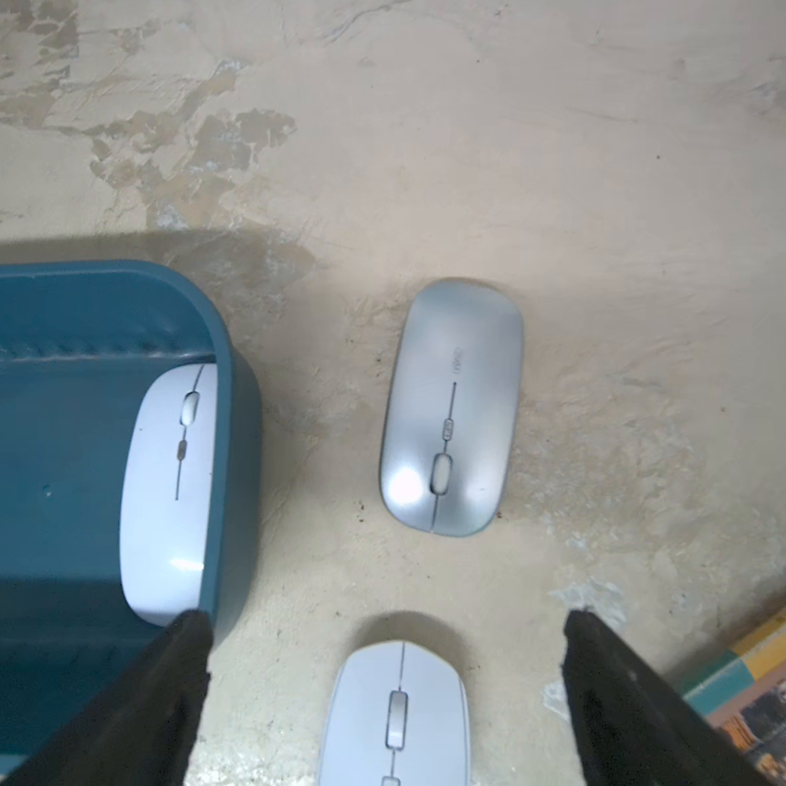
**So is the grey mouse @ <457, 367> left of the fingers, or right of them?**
Right for the grey mouse @ <457, 367>.

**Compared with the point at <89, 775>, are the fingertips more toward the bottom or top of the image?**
The fingertips are closer to the top edge than the point at <89, 775>.

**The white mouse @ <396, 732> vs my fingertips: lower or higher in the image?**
In the image, the white mouse @ <396, 732> appears lower than the fingertips.

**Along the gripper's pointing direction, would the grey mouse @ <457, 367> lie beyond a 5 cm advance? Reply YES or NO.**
YES

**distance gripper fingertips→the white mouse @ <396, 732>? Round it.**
Looks like 10 cm.

